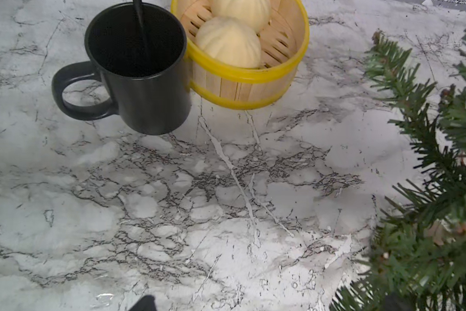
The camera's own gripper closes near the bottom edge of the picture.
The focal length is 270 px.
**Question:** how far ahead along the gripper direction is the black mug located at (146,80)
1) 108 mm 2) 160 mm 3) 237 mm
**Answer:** 2)

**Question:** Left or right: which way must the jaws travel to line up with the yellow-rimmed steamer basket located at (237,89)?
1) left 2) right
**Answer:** 1)

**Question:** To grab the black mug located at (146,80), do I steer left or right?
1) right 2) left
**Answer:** 2)

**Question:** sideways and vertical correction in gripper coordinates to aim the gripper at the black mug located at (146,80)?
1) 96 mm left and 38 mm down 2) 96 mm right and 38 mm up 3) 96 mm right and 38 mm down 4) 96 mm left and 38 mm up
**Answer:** 4)

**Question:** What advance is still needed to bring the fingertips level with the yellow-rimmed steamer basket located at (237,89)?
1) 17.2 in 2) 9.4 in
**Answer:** 2)

